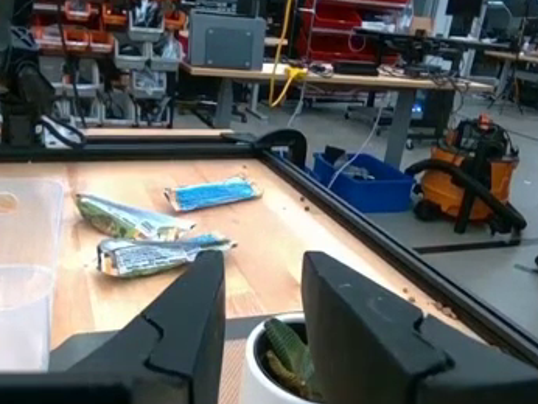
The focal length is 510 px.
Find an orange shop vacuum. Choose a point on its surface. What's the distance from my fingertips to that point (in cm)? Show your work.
Where the fingertips would meet: pixel (264, 270), depth: about 10.9 cm
Orange shop vacuum: pixel (470, 167), depth: about 263.2 cm
Ahead = object depth - fingertip depth = 263.2 - 10.9 = 252.3 cm
Right of the fingertips: about 132.4 cm
Down from the fingertips: about -11.2 cm
Straight-line distance = sqrt(ahead^2 + right^2 + down^2) = sqrt(252.3^2 + 132.4^2 + (-11.2)^2) = 285.1 cm
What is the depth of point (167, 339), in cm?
6.6
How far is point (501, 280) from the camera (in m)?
2.260
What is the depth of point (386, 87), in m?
2.602
